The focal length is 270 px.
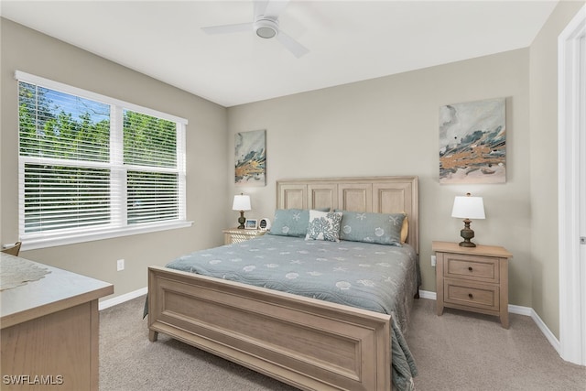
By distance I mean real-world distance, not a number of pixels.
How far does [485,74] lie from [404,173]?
131cm

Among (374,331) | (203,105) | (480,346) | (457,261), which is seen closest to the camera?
(374,331)

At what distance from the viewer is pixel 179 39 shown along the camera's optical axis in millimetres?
2602

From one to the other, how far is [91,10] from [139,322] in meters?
2.72

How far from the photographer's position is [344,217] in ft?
10.6

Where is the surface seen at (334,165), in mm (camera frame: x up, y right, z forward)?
(414, 570, 3766)

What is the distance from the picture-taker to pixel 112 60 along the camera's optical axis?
302 centimetres

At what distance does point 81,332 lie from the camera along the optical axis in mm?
859

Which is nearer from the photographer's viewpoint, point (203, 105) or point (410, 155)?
point (410, 155)

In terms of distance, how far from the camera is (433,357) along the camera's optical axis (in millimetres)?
2049

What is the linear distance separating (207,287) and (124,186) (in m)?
1.97

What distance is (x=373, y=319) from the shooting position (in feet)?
4.54

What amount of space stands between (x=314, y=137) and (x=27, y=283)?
11.2ft

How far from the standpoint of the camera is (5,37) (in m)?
2.29

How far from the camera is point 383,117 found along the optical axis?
11.3ft

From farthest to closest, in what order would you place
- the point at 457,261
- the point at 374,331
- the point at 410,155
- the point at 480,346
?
the point at 410,155 → the point at 457,261 → the point at 480,346 → the point at 374,331

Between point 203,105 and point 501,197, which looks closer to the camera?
point 501,197

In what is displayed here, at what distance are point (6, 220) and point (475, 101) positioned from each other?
4.57 metres

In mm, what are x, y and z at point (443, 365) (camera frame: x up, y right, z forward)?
(-1208, 1068, 1950)

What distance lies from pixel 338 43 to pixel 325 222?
1.85m

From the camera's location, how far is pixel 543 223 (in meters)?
2.42

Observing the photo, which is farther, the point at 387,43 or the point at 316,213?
the point at 316,213

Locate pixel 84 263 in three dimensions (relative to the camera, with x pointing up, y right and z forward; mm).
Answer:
(-688, -2116, 2793)
